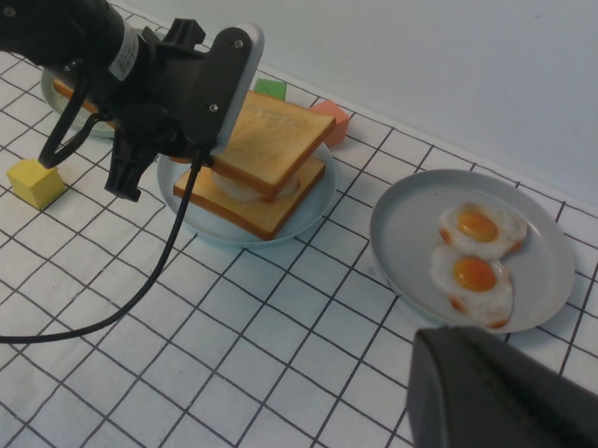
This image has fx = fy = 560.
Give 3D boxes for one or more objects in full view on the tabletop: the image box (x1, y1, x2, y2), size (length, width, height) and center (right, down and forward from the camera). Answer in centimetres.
1. yellow cube: [6, 159, 65, 210]; [4.0, 3.8, 3.7]; [-26.6, -4.0, 54.7] cm

